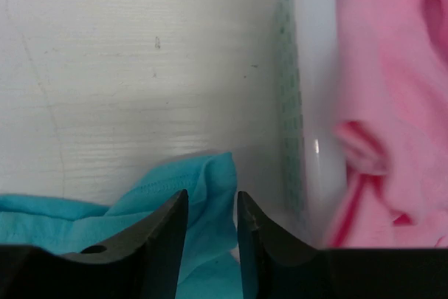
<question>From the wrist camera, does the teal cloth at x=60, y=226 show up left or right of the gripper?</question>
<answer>left</answer>
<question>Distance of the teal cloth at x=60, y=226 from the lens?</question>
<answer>16.3 centimeters</answer>
